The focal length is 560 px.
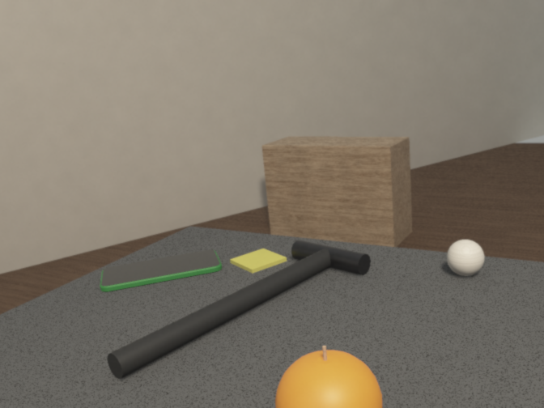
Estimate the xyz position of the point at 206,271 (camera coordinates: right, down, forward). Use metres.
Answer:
(-0.085, 0.089, 0.738)

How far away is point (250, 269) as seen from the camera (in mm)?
728

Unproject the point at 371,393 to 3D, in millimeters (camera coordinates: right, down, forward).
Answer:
(65, 125, 365)

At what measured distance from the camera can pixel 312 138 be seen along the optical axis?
9.332 ft

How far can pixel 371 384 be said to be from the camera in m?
0.370

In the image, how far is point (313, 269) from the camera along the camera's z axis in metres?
0.679

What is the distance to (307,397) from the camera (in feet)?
1.174

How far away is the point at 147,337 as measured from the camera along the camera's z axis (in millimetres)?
530

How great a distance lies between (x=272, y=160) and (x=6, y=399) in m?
2.300

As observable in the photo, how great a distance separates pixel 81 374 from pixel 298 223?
2271 millimetres

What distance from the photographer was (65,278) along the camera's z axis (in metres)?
2.614

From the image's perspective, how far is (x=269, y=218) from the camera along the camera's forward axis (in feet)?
9.390

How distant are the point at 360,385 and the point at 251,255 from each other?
0.425 meters

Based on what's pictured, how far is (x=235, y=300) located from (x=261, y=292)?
0.113ft

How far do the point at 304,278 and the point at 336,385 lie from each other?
31.3cm

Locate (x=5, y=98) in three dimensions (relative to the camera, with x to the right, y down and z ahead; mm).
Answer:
(-1220, -484, 2639)

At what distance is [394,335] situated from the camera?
21.02 inches

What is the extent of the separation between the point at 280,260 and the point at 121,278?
208 mm
